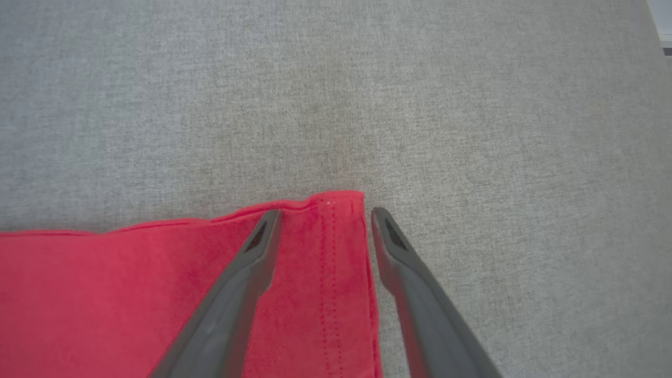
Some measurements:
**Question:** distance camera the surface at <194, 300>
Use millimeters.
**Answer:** 112 mm

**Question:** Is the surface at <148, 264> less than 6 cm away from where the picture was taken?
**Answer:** no

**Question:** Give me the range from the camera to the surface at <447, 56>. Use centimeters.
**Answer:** 15.6 cm

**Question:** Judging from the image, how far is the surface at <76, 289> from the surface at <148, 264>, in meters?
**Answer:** 0.029 m

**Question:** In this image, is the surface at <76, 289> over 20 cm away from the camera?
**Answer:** no

